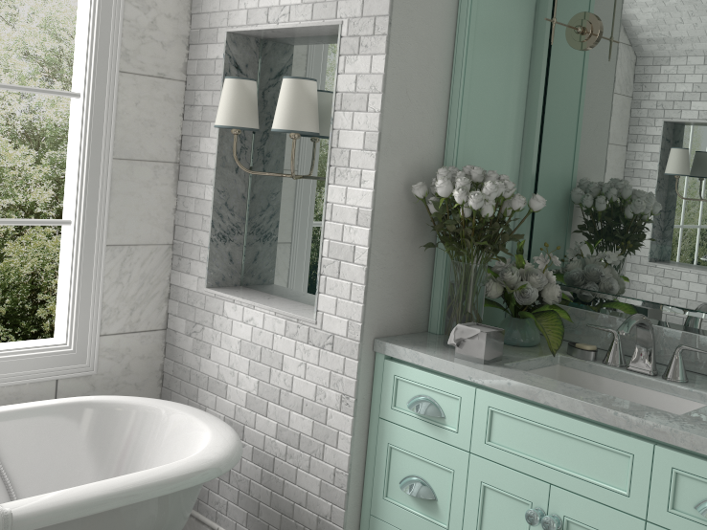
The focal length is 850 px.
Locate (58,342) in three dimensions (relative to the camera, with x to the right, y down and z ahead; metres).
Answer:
(-1.21, 0.32, 3.54)

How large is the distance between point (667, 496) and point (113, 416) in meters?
2.03

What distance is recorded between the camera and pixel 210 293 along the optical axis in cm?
362

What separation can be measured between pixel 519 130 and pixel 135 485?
6.39 feet

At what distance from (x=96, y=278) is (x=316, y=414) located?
3.73 ft

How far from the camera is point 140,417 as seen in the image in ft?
10.9

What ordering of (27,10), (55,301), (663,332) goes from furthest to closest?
(55,301)
(27,10)
(663,332)

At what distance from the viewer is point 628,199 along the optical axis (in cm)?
310

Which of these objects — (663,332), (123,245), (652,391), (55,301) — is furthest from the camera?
(55,301)

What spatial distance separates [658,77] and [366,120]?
3.51 ft

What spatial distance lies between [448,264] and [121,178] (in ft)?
4.73

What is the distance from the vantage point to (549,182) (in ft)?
11.0

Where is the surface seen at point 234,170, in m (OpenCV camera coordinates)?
(-0.51, -0.41, 3.64)

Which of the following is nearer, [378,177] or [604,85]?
[378,177]

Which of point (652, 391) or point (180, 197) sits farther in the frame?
point (180, 197)

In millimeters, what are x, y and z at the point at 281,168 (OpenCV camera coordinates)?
(-304, -405, 3554)

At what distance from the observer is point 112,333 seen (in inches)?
145

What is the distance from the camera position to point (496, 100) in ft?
10.7

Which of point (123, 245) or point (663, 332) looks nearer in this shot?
point (663, 332)

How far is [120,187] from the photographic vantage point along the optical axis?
358 cm

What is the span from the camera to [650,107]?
9.93ft

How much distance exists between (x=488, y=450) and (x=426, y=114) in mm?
1192

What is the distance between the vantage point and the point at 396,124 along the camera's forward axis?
2955mm
